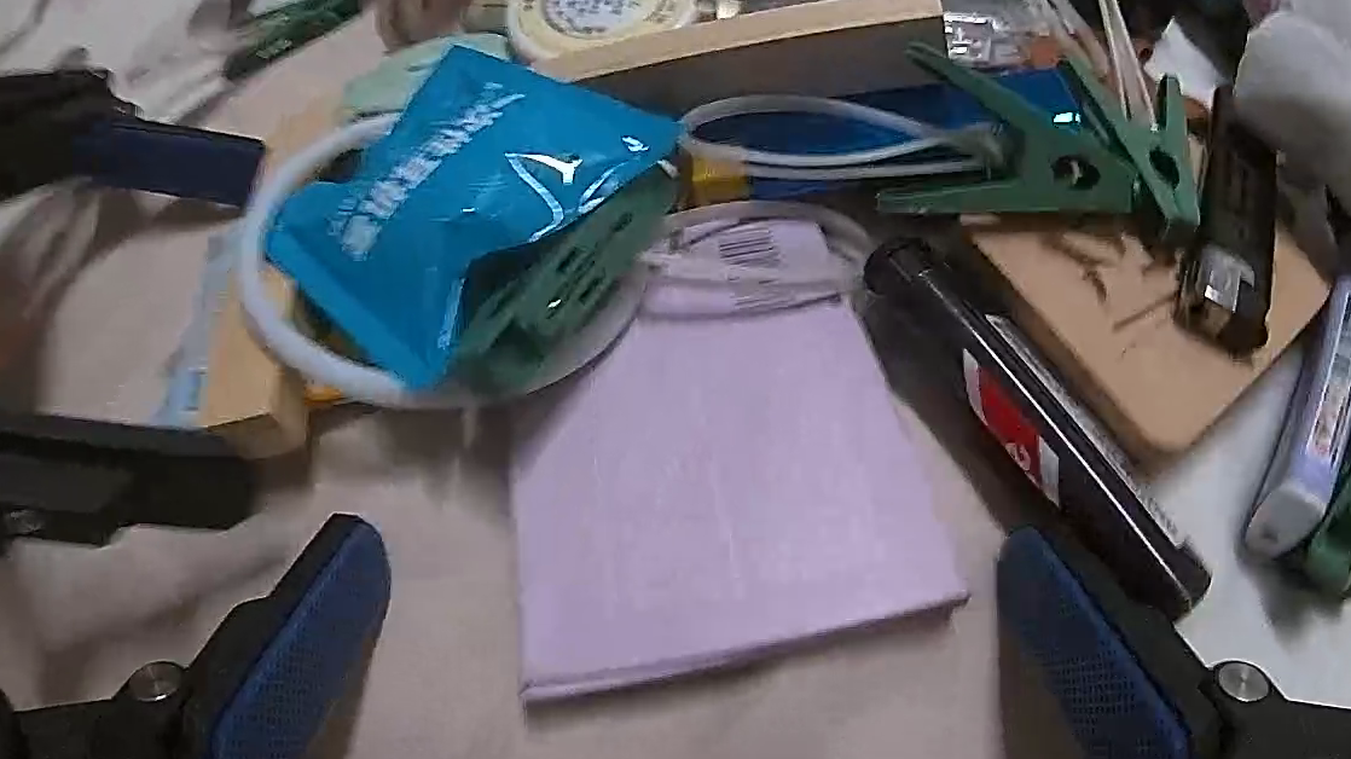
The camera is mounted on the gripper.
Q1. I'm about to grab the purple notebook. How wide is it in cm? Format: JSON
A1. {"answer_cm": 6.4}

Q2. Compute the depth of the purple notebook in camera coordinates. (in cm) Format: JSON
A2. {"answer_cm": 11.2}

